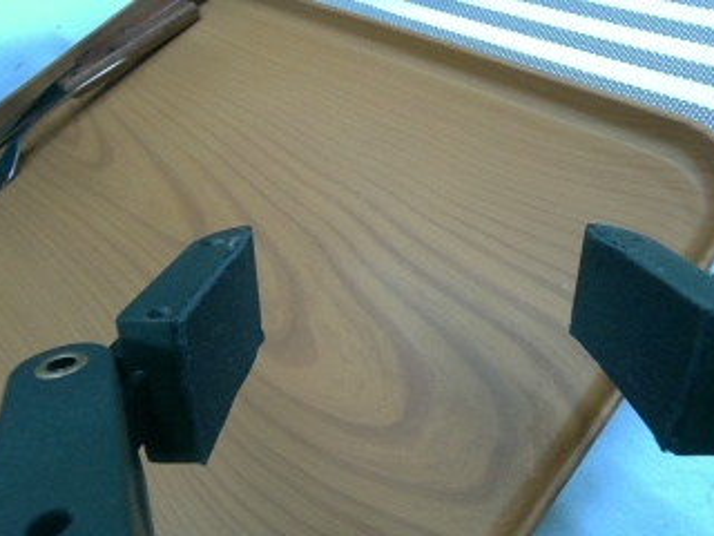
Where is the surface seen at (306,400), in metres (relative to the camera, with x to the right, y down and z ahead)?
(-0.017, 0.045, 0.165)

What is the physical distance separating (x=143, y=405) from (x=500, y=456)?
4.06 inches

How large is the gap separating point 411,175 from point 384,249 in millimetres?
37

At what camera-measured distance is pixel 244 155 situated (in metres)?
0.240

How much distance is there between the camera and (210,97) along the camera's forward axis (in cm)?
27.3

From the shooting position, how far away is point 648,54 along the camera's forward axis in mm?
204

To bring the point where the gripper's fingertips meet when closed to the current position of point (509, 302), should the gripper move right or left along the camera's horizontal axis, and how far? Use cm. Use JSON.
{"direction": "right", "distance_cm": 3.7}

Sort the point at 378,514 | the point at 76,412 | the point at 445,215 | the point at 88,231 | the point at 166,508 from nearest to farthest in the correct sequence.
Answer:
1. the point at 76,412
2. the point at 378,514
3. the point at 166,508
4. the point at 445,215
5. the point at 88,231

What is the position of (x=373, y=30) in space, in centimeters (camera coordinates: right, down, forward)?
(0.9, -12.4, 25.1)

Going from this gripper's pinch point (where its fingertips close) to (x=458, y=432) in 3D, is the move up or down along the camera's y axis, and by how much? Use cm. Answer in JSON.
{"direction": "down", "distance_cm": 4.3}

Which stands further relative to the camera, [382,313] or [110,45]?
[110,45]

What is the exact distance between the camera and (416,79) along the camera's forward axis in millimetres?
232

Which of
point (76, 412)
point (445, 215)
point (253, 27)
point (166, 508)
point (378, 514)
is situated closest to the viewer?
point (76, 412)

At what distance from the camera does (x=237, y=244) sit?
97 millimetres

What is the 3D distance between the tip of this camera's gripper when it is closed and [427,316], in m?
0.058

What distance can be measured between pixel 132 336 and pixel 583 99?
185 millimetres

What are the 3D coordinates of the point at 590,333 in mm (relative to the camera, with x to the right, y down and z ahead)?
(53, 15, 106)

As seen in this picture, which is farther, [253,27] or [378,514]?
[253,27]

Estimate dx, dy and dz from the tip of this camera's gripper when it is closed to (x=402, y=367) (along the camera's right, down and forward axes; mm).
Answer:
(0, 27, 49)

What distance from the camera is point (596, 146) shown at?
182 mm

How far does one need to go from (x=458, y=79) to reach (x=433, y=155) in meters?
0.046

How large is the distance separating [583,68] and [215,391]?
21.0 centimetres

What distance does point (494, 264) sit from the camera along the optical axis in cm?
17.0

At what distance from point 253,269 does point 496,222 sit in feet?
0.348

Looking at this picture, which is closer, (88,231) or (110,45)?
(88,231)

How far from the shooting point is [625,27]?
0.709 feet

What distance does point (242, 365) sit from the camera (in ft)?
0.317
